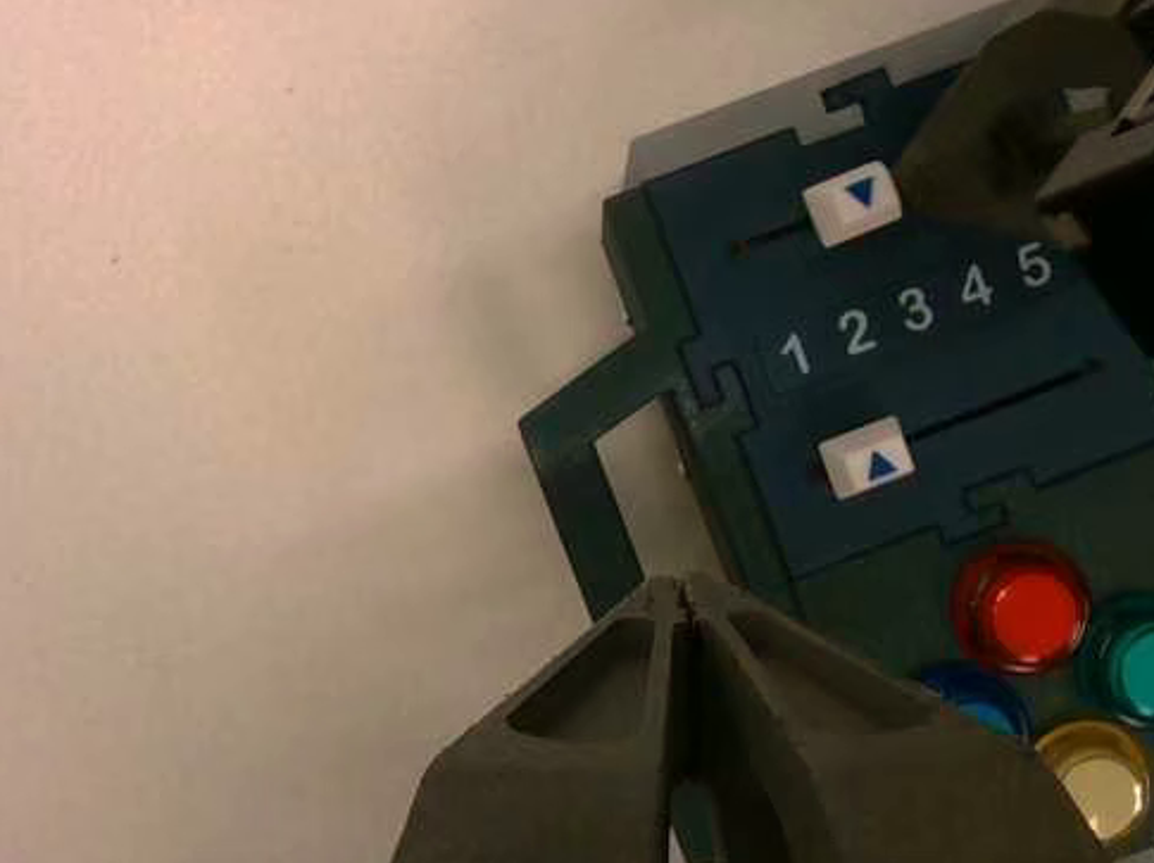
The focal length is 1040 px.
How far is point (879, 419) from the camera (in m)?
0.242
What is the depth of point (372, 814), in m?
0.332
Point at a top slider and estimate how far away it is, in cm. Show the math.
Location: (857, 203)
Edge pixels: (813, 220), (895, 187)
Span in the image = √((895 − 813)² + (220 − 187)²) = 88 px
Physical span ≈ 1.9 cm
Depth = focal length × physical span / span in the image = 1040 × 1.9 / 88 = 22.5 cm
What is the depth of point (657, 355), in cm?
24.0
